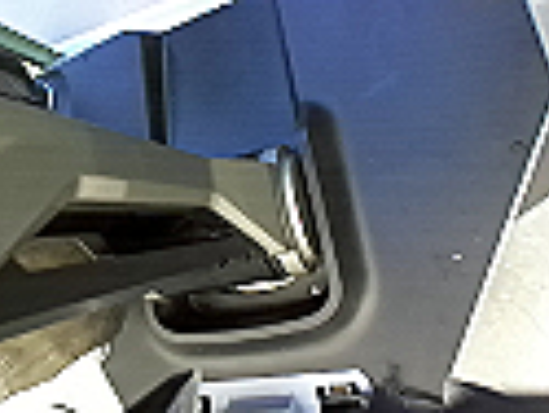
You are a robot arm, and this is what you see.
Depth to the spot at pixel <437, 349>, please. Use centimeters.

34.4

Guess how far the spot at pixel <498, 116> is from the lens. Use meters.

0.348

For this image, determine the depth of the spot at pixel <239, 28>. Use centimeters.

47.1

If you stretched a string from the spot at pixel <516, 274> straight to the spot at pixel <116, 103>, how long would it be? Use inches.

24.6

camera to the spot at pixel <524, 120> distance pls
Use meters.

0.342

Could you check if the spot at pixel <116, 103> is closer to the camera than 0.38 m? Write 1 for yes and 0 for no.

0

